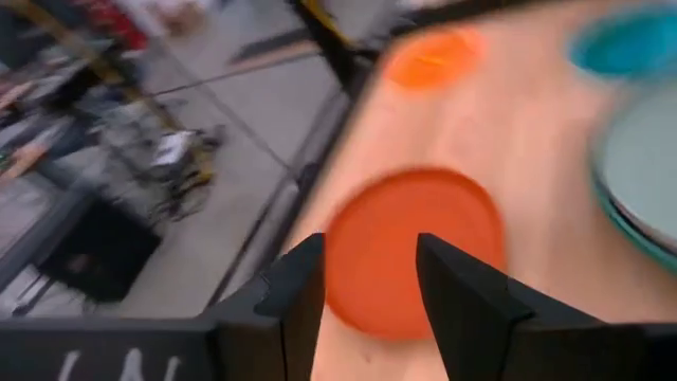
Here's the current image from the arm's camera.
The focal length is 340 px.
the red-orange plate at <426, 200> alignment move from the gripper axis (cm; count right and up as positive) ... [8.9, -8.8]
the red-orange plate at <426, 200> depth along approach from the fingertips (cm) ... 27.7
